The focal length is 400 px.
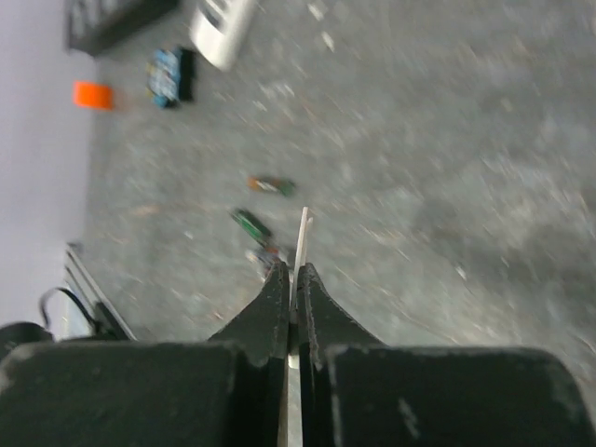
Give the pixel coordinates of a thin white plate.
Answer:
(302, 233)

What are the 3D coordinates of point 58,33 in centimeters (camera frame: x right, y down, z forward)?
(-38.4, -30.4, 64.2)

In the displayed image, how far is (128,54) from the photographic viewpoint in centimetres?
51.3

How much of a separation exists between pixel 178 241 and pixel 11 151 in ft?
1.455

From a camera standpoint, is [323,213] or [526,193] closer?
[526,193]

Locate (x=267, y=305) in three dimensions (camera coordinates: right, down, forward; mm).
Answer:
(-8, 21, 101)

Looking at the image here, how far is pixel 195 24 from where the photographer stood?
0.342 meters

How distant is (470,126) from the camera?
7.14 inches

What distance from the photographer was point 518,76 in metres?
0.166

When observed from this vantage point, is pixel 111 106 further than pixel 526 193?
Yes

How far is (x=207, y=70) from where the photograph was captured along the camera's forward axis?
360mm

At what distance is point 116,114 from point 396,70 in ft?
1.471

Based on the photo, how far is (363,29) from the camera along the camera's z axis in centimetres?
22.7

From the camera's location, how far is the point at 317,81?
255mm

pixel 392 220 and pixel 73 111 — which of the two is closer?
pixel 392 220

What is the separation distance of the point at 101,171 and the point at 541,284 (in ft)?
1.935

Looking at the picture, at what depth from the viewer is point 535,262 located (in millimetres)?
161

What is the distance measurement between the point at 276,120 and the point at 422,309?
16.4cm
